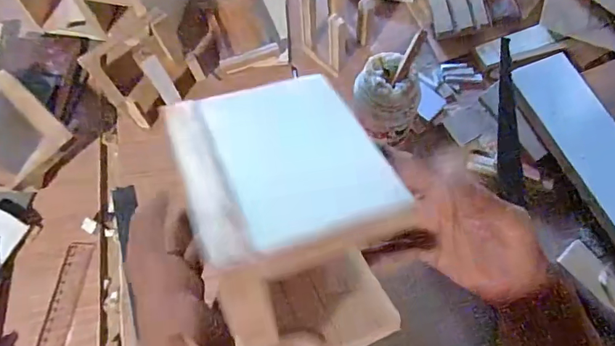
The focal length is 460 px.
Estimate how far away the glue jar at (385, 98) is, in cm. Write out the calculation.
Endpoints: (389, 51), (390, 145)
Physical size ≈ 11.4 cm
Size in the image = √((390 - 389)² + (145 - 51)²) = 94 px
Distance = focal length × physical size / size in the image = 460 × 11.4 / 94 = 55.8 cm
